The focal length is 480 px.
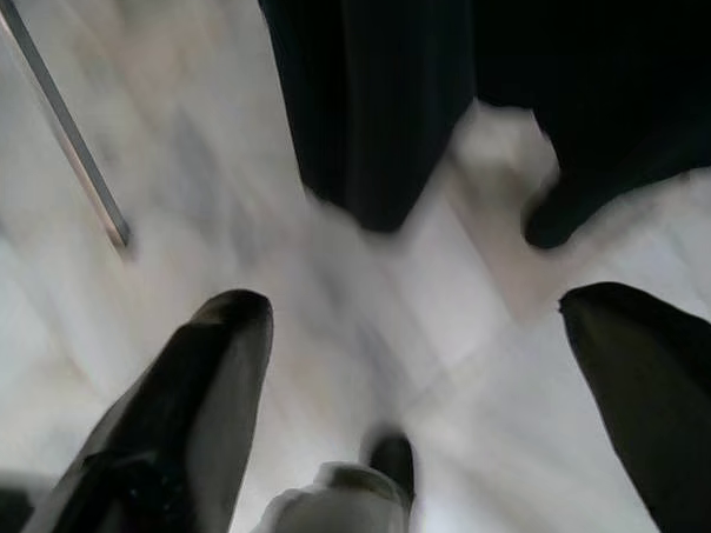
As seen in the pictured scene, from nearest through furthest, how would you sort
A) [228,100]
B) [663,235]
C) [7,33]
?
[7,33] < [663,235] < [228,100]

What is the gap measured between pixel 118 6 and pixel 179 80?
18.7 centimetres

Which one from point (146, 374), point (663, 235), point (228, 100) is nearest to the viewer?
point (146, 374)

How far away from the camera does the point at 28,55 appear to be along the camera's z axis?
1.662 ft

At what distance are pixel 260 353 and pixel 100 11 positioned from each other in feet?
3.155

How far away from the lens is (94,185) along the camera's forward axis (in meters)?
0.645

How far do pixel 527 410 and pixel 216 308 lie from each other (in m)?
0.615

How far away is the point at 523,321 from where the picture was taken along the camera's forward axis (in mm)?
632

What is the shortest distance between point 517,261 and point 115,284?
0.582 m

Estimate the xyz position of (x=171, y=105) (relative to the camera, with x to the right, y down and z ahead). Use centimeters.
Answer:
(-31.0, -27.1, 78.5)

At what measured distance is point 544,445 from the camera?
0.611 metres

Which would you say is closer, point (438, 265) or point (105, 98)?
point (438, 265)

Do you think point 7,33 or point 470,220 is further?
point 470,220

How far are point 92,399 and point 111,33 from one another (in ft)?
2.021

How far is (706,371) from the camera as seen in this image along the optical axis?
67 millimetres

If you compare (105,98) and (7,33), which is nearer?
(7,33)

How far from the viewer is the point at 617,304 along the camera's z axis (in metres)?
0.087

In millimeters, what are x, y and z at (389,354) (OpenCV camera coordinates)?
(45, 119, 646)

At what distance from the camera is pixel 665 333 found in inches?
2.94

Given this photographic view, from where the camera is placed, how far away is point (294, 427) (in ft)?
2.134

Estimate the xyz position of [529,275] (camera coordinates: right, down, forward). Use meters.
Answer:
(0.231, 0.012, 0.637)

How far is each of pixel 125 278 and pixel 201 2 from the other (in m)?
0.492

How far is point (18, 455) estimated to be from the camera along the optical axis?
0.693 meters
